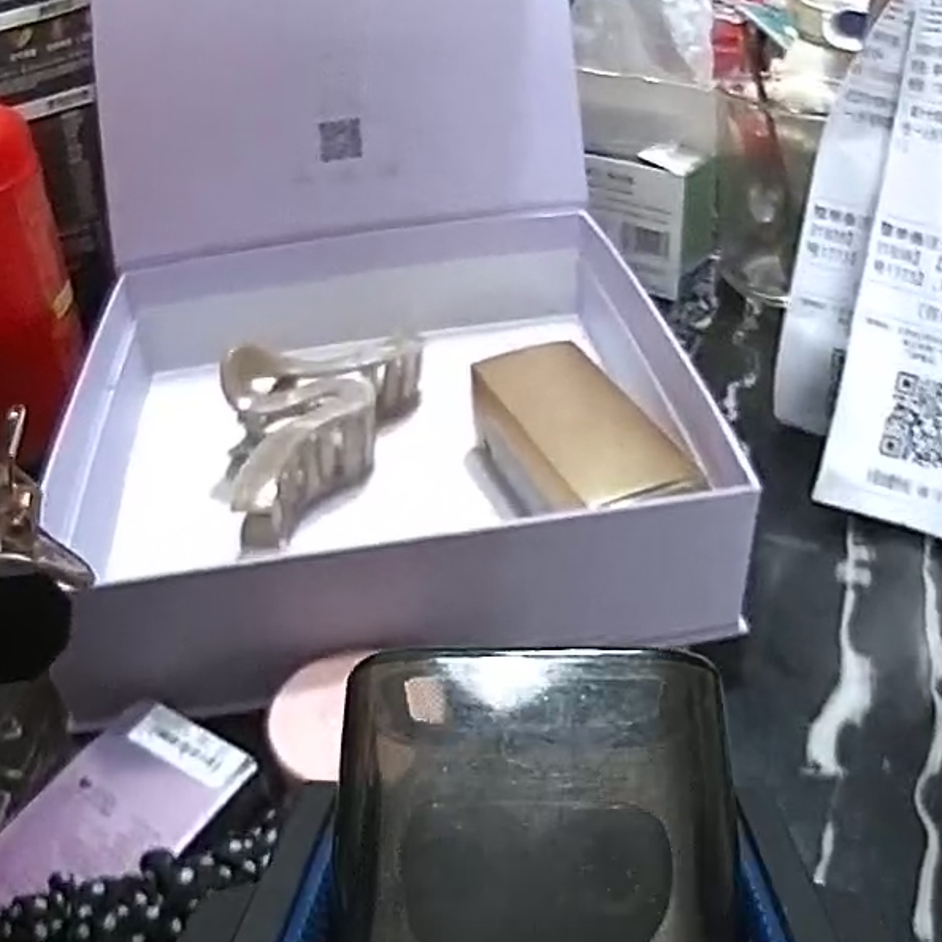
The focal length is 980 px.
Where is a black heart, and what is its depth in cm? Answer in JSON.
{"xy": [535, 907], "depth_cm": 9.5}
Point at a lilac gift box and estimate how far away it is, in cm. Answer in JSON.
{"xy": [340, 127], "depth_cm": 40.5}
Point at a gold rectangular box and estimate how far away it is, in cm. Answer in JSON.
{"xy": [570, 443], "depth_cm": 32.4}
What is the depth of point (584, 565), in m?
0.28
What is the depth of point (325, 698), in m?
0.27
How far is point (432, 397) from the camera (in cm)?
41.4
